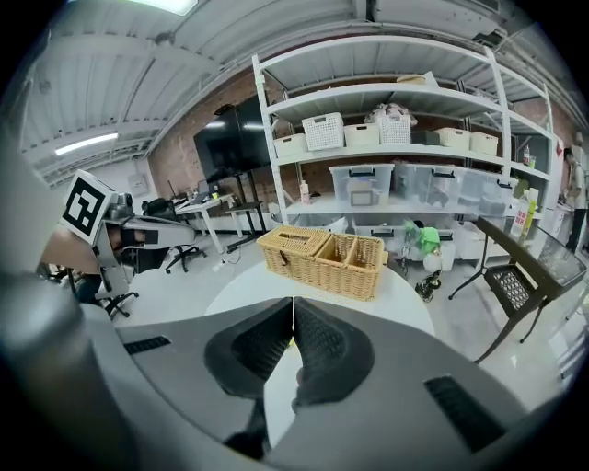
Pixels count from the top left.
**Question:** Need to know if the spot at pixel <244, 149> is further from the camera than the spot at pixel <195, 157>. Yes or no?
**Answer:** no

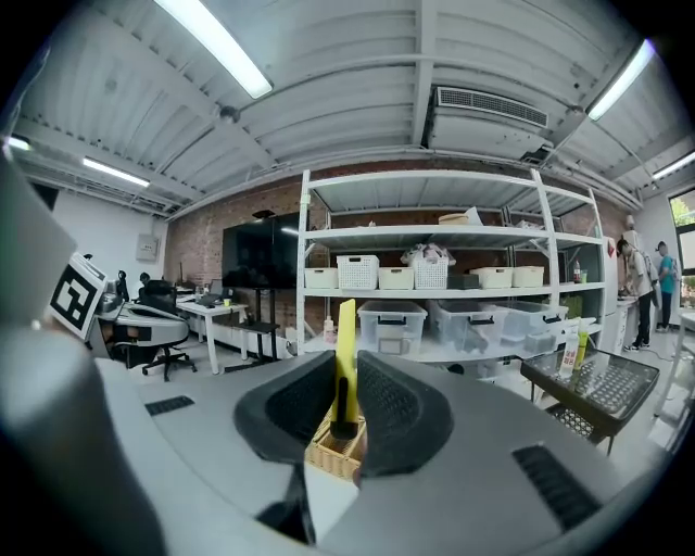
**Question:** Need to know if the spot at pixel <199, 239> is further from the camera than the spot at pixel <343, 260>. Yes or no?
**Answer:** yes

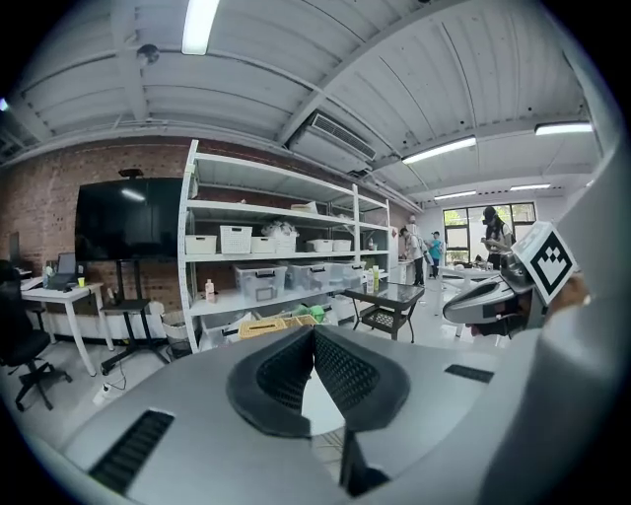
**Question:** Need to know if the spot at pixel <265, 223> is further from the camera than the spot at pixel <386, 231>. Yes or no?
**Answer:** no

